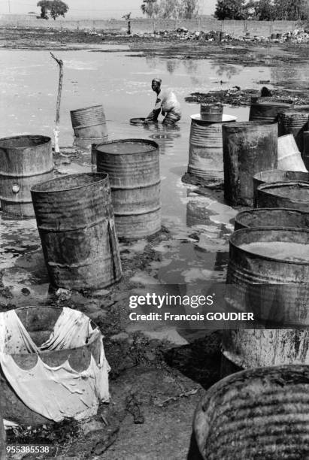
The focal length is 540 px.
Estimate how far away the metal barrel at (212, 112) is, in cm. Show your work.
Edge pixels: (199, 112), (222, 112)
True size ≈ 36.1 cm
Size in pixels = 222 − 199 = 23 px
Distance from the camera = focal length × true size ÷ size in pixels = 540 × 36.1 ÷ 23 = 847.6 cm
